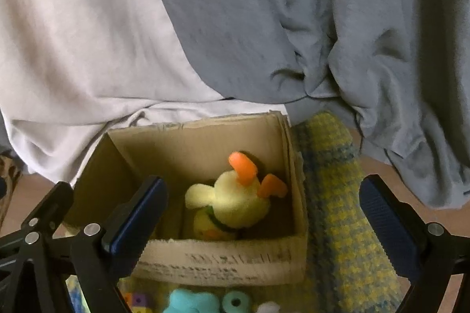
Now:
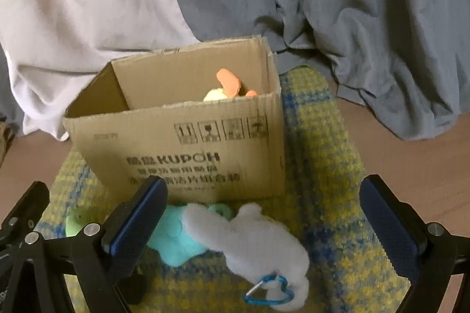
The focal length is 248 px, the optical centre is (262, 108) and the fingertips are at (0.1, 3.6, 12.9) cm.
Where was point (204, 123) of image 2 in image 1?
[219, 255]
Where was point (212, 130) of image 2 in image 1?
[228, 259]
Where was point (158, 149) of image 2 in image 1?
[170, 262]
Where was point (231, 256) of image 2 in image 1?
out of view
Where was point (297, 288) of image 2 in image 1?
out of view
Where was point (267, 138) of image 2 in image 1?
[289, 261]
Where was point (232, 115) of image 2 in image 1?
[251, 252]
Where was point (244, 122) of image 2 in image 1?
[264, 255]
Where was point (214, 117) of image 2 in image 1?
[230, 253]
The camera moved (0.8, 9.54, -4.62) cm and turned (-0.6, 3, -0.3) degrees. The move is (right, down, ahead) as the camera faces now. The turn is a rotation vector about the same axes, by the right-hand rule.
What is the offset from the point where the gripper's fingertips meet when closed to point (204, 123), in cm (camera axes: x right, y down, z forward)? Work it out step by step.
In image 1: (219, 255)
Lens distortion: too large to triangulate
Depth by eye: about 20.4 cm
Right of the camera = (x - centre x) * depth / focal length = (204 - 262) * 20.4 / 248 = -4.8 cm
Down from the camera = (y - centre y) * depth / focal length = (123 - 108) * 20.4 / 248 = 1.2 cm
From the fingertips = (right, down, depth) - fingertips = (-4.8, 1.2, 20.4) - (0.1, 3.6, 12.9) = (-4.9, -2.4, 7.5) cm
Between the fingers? no
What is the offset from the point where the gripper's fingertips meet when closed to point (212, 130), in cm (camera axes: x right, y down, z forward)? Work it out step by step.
In image 1: (228, 259)
Lens distortion: too large to triangulate
Depth by eye: about 20.9 cm
Right of the camera: about -4.3 cm
Down from the camera: about 2.0 cm
From the fingertips = (right, down, depth) - fingertips = (-4.3, 2.0, 20.9) - (0.1, 3.6, 12.9) = (-4.4, -1.6, 8.0) cm
Between the fingers? no
